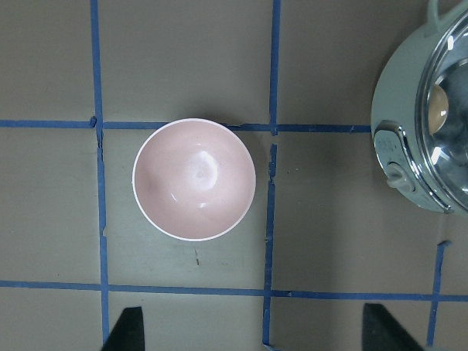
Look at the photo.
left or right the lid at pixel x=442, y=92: Right
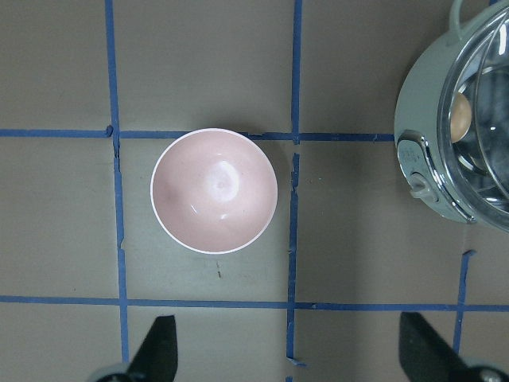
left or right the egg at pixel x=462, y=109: Right
